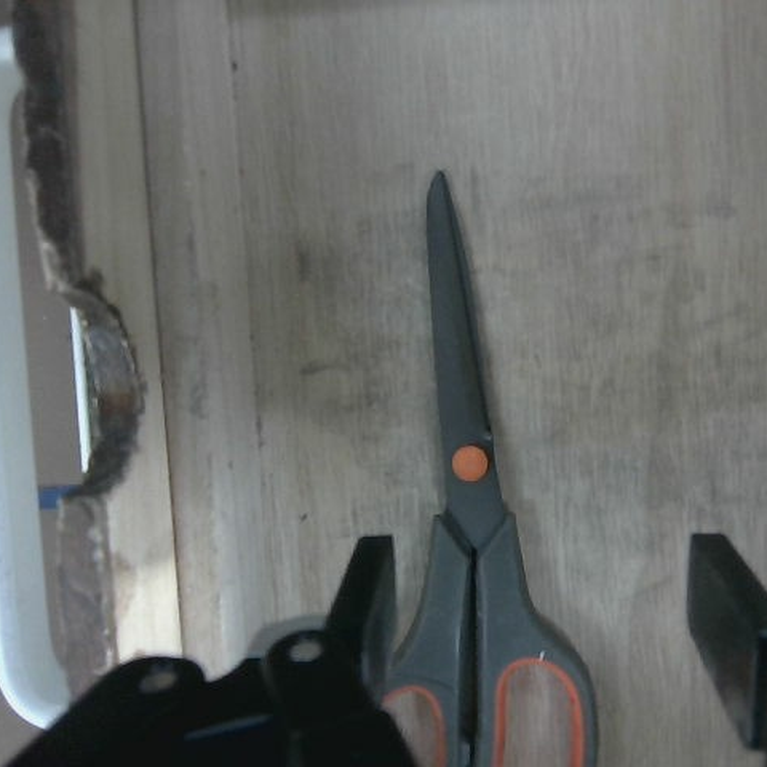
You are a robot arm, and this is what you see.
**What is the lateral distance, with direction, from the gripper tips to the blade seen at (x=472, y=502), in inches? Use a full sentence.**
Measured sideways from the fingers, the position of the blade seen at (x=472, y=502) is 0.7 inches left.

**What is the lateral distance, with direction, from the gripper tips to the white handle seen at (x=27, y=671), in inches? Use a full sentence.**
Measured sideways from the fingers, the position of the white handle seen at (x=27, y=671) is 4.8 inches left.

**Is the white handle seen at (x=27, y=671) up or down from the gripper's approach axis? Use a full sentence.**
To aim directly at the white handle seen at (x=27, y=671), the end effector must shift, in its own frame, down.

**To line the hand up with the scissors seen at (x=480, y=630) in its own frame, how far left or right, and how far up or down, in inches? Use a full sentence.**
The sideways and vertical offset from the gripper's axis to the scissors seen at (x=480, y=630) is 0.6 inches left and 1.5 inches down.

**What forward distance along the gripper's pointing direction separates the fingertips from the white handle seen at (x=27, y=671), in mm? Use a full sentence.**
Counting only the direction the gripper points, the white handle seen at (x=27, y=671) is ahead of the jaw tips by 8 millimetres.

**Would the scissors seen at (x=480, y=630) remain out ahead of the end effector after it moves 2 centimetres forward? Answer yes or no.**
Yes

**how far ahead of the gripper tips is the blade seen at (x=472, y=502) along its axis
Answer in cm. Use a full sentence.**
Only counting the approach direction, the blade seen at (x=472, y=502) is forward of the fingertip plane by 4.7 centimetres.

